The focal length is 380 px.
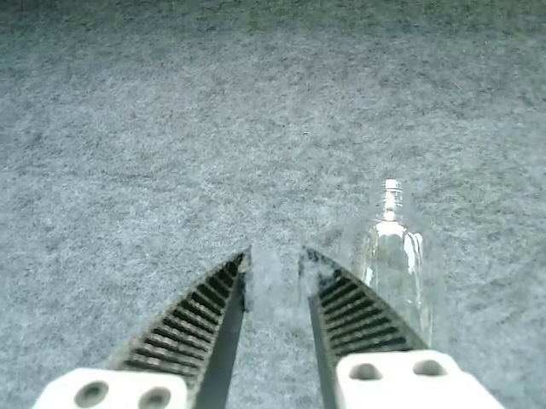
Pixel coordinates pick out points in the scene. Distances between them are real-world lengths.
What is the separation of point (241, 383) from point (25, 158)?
0.195 meters

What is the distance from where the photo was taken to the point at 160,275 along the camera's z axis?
19.1 cm

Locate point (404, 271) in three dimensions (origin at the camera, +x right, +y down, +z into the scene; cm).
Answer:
(6.0, 3.1, 17.8)

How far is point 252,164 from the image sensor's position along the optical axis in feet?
0.724

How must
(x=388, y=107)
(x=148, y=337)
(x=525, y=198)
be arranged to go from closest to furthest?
(x=148, y=337)
(x=525, y=198)
(x=388, y=107)

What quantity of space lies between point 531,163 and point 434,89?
0.069 m

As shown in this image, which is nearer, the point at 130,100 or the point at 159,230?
the point at 159,230

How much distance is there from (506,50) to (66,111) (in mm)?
292

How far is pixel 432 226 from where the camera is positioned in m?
0.189

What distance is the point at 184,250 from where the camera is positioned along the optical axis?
0.197 m

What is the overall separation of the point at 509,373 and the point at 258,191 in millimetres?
139

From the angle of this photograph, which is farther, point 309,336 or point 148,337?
point 309,336

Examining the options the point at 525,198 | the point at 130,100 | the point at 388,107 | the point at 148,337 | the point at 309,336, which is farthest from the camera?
the point at 130,100

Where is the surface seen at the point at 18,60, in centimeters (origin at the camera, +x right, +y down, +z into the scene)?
(-19.9, -11.3, 30.0)

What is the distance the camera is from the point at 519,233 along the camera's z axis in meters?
0.182

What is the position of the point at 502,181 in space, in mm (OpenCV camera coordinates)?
(117, -12, 197)

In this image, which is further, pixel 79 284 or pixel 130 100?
pixel 130 100

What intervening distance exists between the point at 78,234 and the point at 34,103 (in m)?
0.123

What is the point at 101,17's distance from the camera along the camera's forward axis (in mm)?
318

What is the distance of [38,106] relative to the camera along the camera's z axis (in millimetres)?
268

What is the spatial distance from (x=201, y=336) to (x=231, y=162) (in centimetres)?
14.6

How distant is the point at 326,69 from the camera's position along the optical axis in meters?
0.255

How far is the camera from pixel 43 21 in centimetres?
32.5
